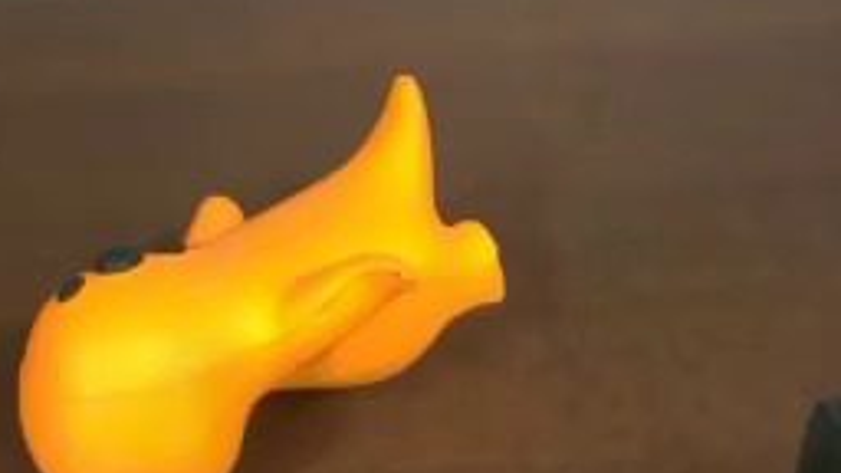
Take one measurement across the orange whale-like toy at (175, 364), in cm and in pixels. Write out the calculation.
Actual size ≈ 12.9 cm
Edges: (30, 452), (435, 208)
Size in pixels = √((435 − 30)² + (452 − 208)²) = 473 px
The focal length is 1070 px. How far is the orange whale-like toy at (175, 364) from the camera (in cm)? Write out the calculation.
Depth = focal length × actual size ÷ size in pixels = 1070 × 12.9 ÷ 473 = 29.2 cm
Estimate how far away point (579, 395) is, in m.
0.31
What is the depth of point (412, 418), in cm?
31.4
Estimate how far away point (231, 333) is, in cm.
27.6
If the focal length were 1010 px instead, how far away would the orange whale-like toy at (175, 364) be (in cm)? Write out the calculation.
Depth = focal length × actual size ÷ size in pixels = 1010 × 12.9 ÷ 473 = 27.5 cm
